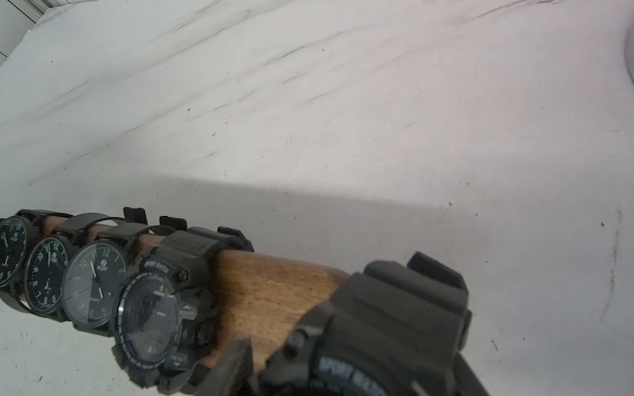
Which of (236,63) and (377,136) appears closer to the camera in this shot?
(377,136)

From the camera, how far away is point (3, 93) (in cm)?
54.4

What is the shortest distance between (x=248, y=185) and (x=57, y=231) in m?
0.130

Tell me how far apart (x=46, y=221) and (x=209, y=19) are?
0.991 feet

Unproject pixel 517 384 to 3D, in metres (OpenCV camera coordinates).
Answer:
(0.105, 0.089, 0.187)

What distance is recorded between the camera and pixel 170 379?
16.2 cm

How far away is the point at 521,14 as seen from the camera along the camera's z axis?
0.902 feet

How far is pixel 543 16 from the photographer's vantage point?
0.877ft

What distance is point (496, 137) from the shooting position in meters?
0.241

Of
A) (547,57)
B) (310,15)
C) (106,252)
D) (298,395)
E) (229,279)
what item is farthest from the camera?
(310,15)

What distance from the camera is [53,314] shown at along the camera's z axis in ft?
0.692

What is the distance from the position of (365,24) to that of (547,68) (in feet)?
0.553

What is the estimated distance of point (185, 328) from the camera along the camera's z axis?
0.517ft

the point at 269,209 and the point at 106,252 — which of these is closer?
the point at 106,252

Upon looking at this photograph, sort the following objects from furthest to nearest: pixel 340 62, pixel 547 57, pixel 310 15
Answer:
pixel 310 15
pixel 340 62
pixel 547 57

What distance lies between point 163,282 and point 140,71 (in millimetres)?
358

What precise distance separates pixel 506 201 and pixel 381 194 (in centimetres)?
8.3

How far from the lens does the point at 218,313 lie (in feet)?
0.561

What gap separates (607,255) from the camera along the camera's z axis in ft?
0.631

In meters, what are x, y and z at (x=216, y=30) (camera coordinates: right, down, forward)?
(-0.122, -0.192, 0.418)

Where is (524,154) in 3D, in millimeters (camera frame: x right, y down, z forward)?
(142, -28, 230)

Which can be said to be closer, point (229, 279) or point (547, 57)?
point (229, 279)

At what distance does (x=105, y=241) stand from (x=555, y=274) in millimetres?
250
